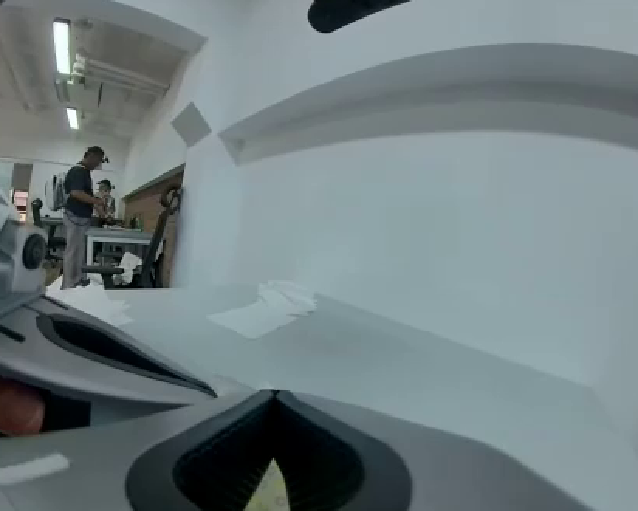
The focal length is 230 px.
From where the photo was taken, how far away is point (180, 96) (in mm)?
1255

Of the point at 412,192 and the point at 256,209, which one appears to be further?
the point at 256,209

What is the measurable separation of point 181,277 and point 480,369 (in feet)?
4.992

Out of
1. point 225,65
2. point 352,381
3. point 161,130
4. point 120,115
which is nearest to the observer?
point 352,381

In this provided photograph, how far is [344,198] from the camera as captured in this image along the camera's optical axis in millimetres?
862

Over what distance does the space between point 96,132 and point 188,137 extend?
5651mm

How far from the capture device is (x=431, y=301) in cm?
64.9

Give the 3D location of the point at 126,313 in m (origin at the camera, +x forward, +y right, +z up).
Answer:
(0.366, -0.387, -0.112)

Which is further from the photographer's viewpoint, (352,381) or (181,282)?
(181,282)

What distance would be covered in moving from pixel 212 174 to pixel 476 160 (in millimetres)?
1256

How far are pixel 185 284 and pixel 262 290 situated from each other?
906 mm

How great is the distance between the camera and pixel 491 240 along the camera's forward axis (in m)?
0.560

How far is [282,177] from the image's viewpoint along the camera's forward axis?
1085 millimetres

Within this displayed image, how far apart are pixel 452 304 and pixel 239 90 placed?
1398 mm

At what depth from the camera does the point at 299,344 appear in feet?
1.409

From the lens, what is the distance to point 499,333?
525 mm

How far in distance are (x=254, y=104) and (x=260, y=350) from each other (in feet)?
3.625

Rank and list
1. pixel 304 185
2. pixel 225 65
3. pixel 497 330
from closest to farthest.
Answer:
pixel 497 330
pixel 304 185
pixel 225 65

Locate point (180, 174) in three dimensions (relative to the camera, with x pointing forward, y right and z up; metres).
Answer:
(2.136, -1.418, 0.885)

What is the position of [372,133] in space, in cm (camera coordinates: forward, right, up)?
(80.0, 19.7, 43.4)

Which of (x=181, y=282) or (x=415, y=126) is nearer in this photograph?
(x=415, y=126)

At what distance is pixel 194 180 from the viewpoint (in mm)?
1306

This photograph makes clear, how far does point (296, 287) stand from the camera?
71.3 centimetres
